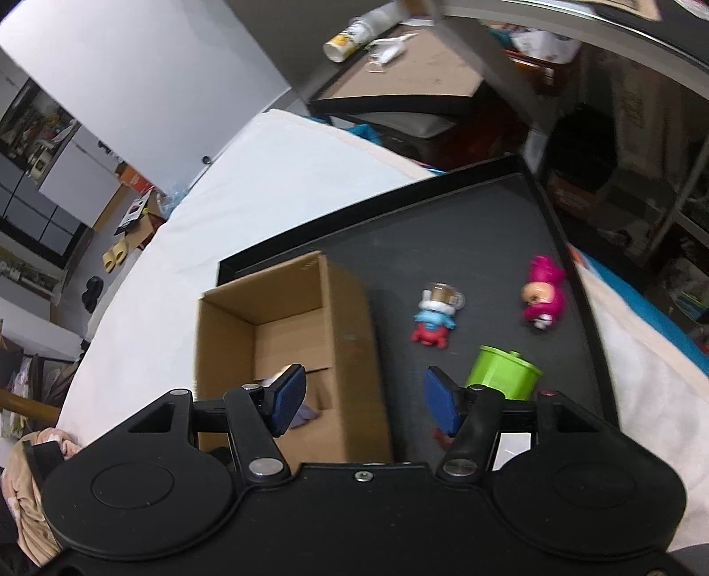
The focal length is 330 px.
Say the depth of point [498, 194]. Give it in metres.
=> 0.323 meters
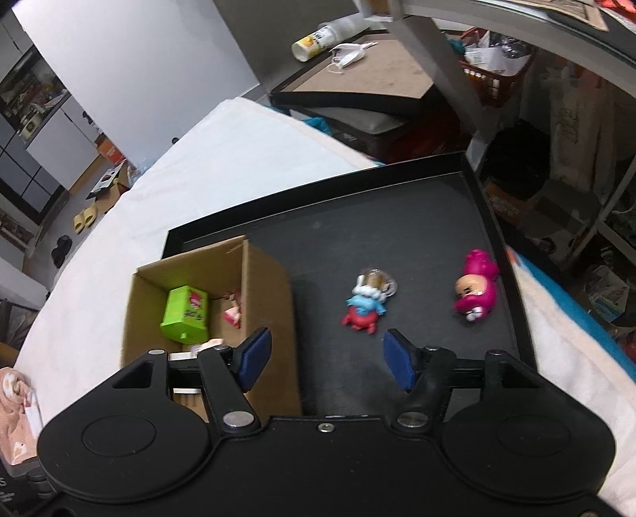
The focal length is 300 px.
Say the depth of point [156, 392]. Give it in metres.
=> 0.061 meters
